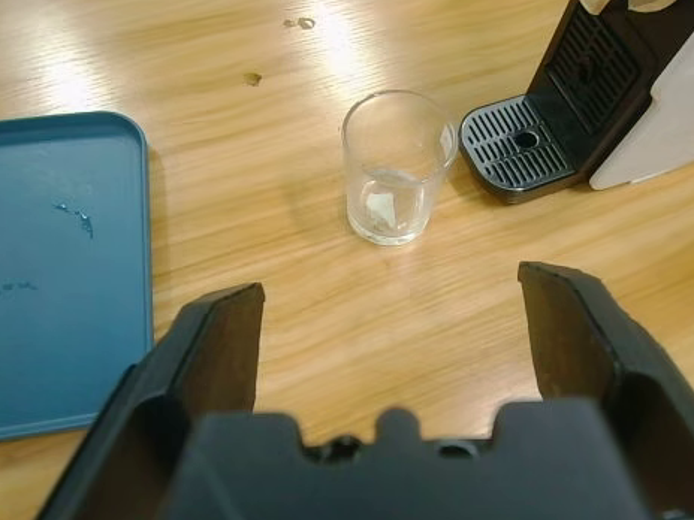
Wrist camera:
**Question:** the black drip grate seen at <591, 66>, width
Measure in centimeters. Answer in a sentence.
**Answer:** I'd estimate 5.3 cm.

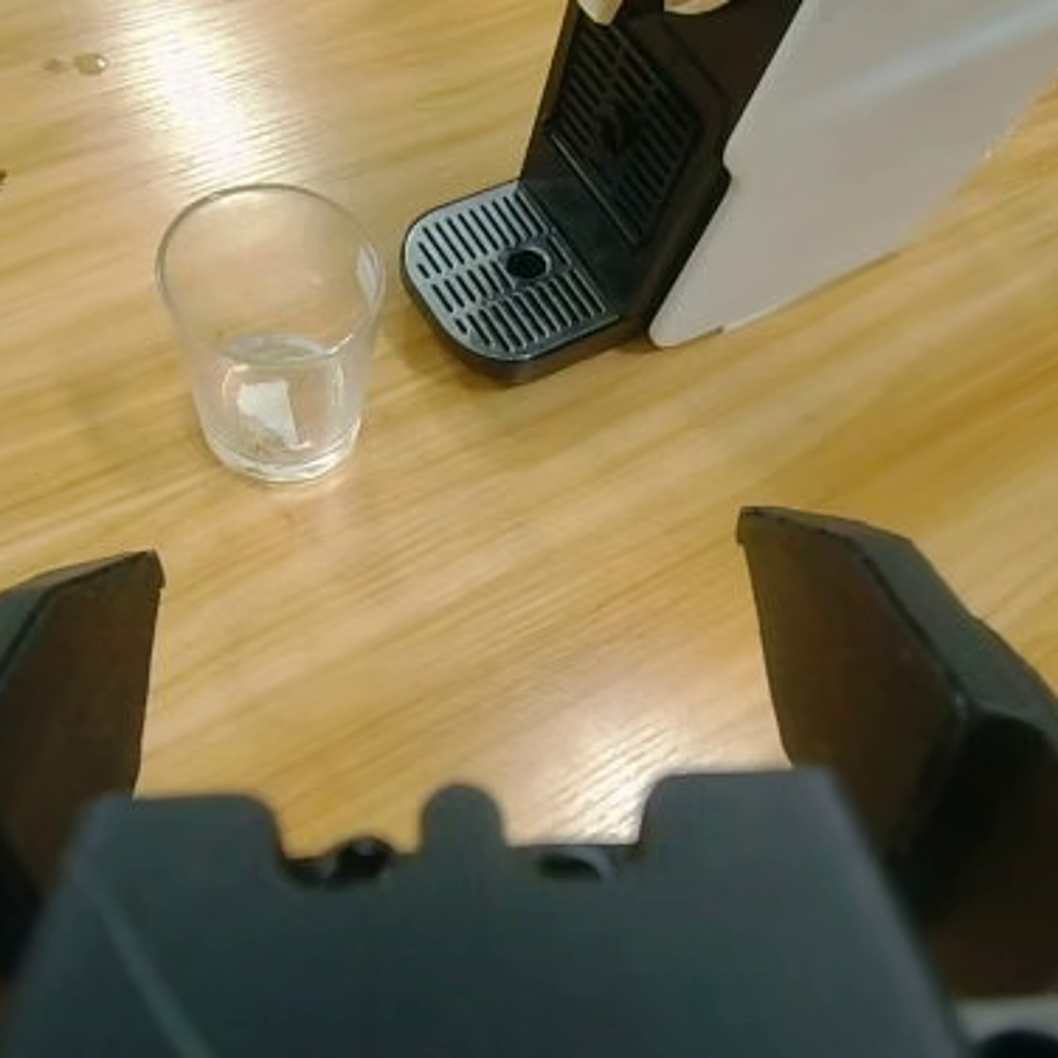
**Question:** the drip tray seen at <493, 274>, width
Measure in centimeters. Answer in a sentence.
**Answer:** I'd estimate 8.8 cm.

